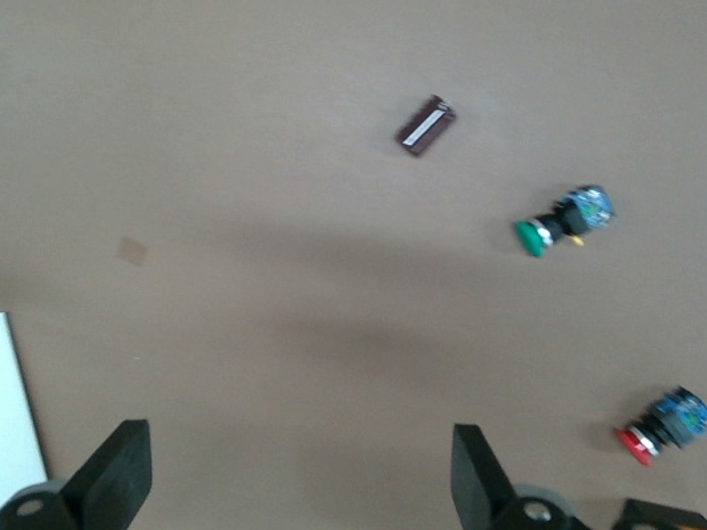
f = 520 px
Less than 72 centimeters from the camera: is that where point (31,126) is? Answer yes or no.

yes

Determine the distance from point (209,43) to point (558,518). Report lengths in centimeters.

49.2 centimeters

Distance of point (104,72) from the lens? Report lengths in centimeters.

49.3 centimeters

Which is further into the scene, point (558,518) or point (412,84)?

point (412,84)

